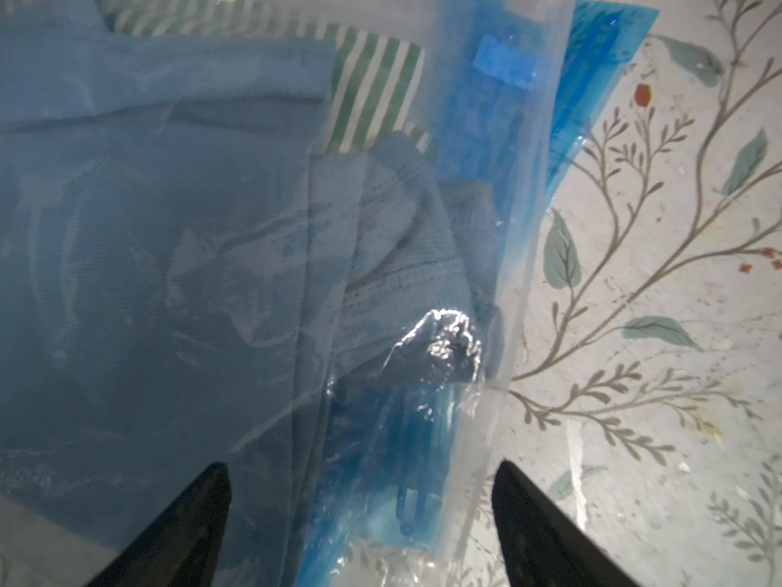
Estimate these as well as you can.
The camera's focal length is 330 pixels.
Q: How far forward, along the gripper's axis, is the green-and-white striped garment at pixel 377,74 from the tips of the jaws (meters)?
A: ~0.091 meters
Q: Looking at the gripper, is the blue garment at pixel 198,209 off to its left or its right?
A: left
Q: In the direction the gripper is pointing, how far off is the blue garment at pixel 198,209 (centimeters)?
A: ~6.1 centimeters
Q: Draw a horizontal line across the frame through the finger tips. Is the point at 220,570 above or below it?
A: below
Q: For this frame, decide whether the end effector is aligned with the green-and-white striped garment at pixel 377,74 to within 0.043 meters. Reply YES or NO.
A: NO
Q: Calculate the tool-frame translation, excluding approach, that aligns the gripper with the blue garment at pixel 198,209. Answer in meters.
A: left by 0.060 meters, then up by 0.059 meters
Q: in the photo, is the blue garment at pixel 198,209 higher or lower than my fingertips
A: higher
